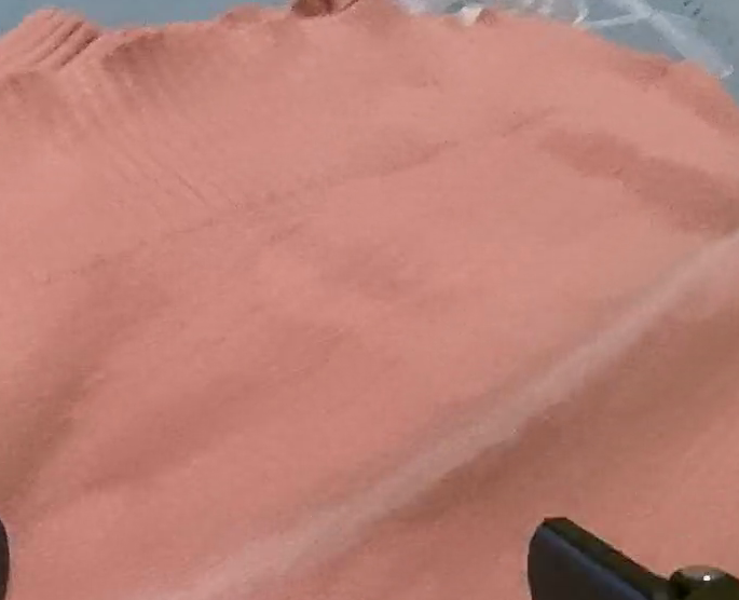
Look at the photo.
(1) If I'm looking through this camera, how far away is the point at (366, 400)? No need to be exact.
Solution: I'd say 18 centimeters.
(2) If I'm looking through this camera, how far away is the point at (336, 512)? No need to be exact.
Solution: I'd say 16 centimeters.
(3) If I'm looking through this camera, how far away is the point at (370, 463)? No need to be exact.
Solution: I'd say 17 centimeters.
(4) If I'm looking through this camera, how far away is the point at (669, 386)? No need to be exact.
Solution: I'd say 22 centimeters.
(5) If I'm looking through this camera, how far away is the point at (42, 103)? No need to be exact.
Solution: I'd say 22 centimeters.
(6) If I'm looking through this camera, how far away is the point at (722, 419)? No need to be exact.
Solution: I'd say 22 centimeters.
